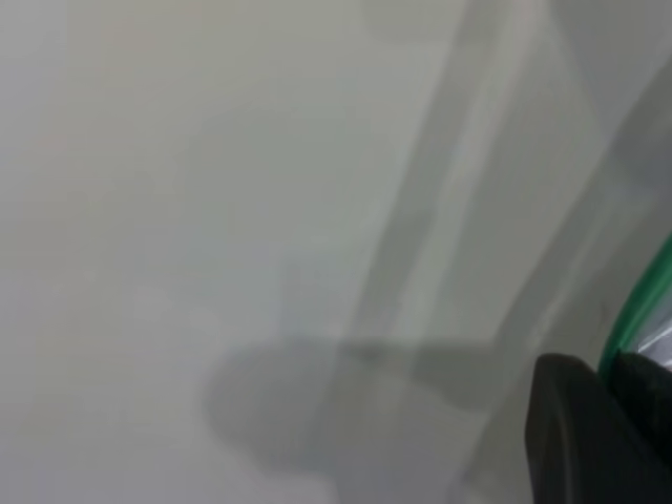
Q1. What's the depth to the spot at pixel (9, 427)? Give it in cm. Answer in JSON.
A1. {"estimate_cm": 18.1}

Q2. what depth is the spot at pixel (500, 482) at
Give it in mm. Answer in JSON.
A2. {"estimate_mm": 177}

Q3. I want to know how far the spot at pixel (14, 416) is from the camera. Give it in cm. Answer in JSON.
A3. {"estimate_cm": 18.1}

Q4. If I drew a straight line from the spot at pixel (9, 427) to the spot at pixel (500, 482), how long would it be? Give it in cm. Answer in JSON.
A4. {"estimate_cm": 13.6}

